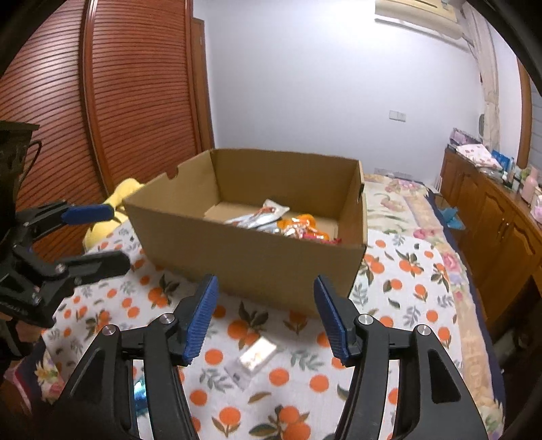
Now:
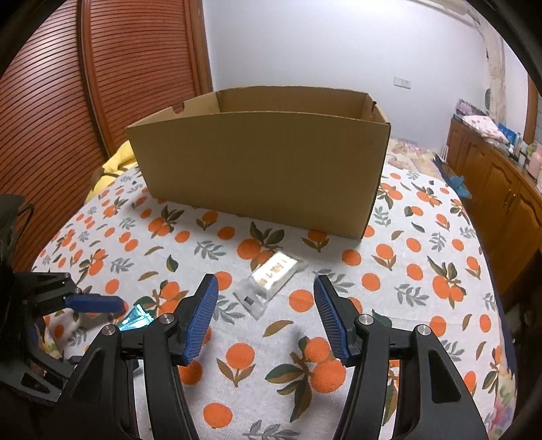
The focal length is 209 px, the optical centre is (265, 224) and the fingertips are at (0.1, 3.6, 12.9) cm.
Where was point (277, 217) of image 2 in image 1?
[263, 299]
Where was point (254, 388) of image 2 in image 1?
[241, 438]
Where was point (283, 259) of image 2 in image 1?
[264, 345]
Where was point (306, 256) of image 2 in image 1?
[285, 340]
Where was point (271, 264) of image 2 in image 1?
[254, 350]
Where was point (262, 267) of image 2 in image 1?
[247, 352]
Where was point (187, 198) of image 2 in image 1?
[182, 270]
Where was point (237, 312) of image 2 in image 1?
[227, 383]
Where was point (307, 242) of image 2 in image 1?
[287, 325]
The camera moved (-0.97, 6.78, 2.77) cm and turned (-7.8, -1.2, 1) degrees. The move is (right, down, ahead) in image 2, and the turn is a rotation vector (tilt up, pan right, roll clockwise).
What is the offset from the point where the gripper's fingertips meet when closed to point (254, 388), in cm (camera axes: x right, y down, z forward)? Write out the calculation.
In image 1: (241, 438)
Lens distortion: too large to triangulate
Depth ≈ 11.2 cm
Right of the camera ≈ -0.8 cm
Down from the camera ≈ 11.4 cm
Offset = (right, down, depth) − fingertips = (-0.8, 11.4, 11.2) − (0.1, 3.6, 12.9) = (-0.9, 7.8, -1.7) cm
If I closed now, would that point be between the fingertips? no
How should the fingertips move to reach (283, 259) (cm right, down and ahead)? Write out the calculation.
In image 1: (264, 345)
Lens distortion: too large to triangulate
Depth ≈ 17.8 cm
Right of the camera = (x − centre x) × depth ÷ focal length = (283 − 265) × 17.8 ÷ 209 = 1.5 cm
Down from the camera = (y − centre y) × depth ÷ focal length = (259 − 224) × 17.8 ÷ 209 = 3.0 cm
Offset = (right, down, depth) − fingertips = (1.5, 3.0, 17.8) − (0.1, 3.6, 12.9) = (1.4, -0.6, 4.9) cm
If I closed now, would that point be between the fingertips? no
